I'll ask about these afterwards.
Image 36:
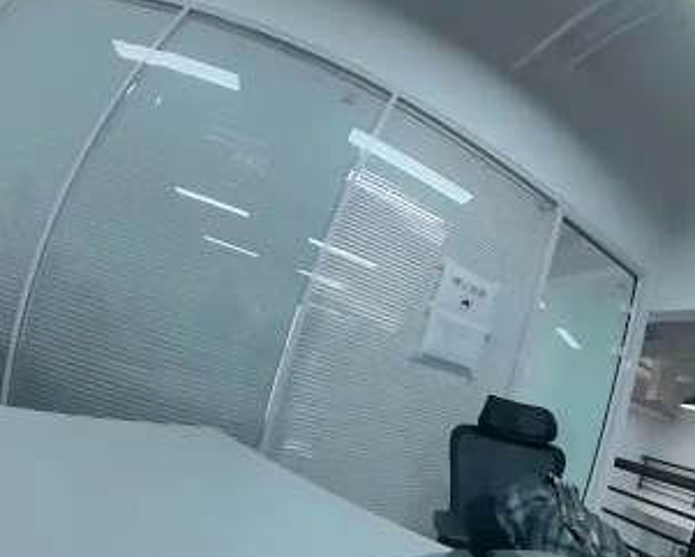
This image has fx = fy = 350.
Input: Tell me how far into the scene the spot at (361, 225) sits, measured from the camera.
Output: ~1.57 meters.
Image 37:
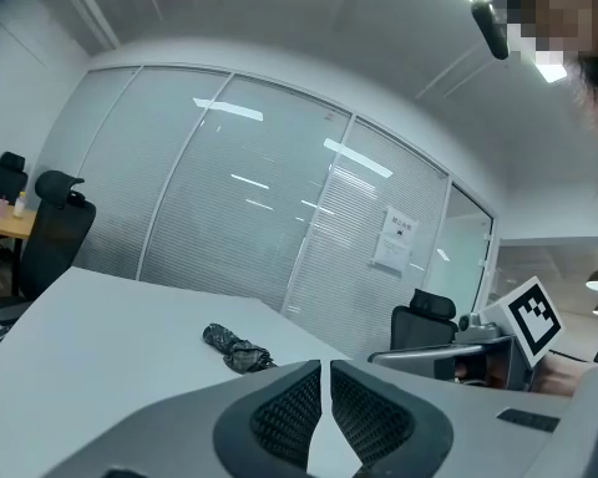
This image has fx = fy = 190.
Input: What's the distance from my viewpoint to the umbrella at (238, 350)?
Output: ~0.42 meters.
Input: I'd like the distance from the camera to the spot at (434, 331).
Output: ~0.93 meters.
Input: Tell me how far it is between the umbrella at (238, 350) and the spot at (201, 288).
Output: ~0.91 meters.
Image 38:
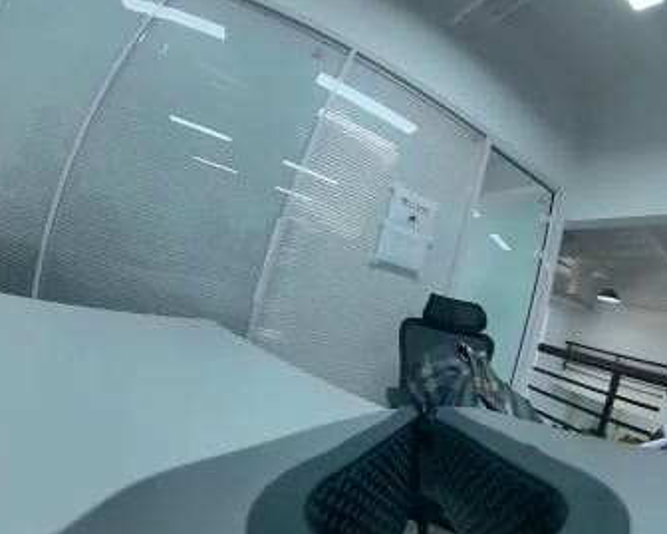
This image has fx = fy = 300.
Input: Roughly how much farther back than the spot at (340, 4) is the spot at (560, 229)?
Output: ~0.63 meters.
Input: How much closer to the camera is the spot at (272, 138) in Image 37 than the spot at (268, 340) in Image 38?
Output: 0.21 meters.
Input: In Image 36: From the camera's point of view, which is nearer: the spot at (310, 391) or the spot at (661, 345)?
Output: The spot at (310, 391).
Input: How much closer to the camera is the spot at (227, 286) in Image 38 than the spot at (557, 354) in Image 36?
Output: 0.27 meters.
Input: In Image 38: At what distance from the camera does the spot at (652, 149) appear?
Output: ~1.39 meters.
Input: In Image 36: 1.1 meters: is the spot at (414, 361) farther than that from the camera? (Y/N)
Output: Y.
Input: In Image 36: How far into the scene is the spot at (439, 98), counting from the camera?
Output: ~1.77 meters.
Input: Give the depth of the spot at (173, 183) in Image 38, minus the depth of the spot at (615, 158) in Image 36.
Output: -0.71 meters.
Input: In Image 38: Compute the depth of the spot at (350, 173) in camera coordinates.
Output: ~1.59 meters.
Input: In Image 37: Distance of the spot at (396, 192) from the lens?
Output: ~1.41 meters.
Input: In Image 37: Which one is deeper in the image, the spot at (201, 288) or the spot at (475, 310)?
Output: The spot at (475, 310).
